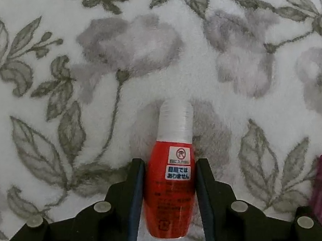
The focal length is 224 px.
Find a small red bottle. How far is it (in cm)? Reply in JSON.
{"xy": [169, 191], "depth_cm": 10.4}
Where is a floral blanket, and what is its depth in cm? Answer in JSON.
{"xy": [132, 23], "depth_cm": 14.1}
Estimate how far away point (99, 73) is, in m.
0.134
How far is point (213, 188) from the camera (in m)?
0.092
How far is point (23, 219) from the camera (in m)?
0.114
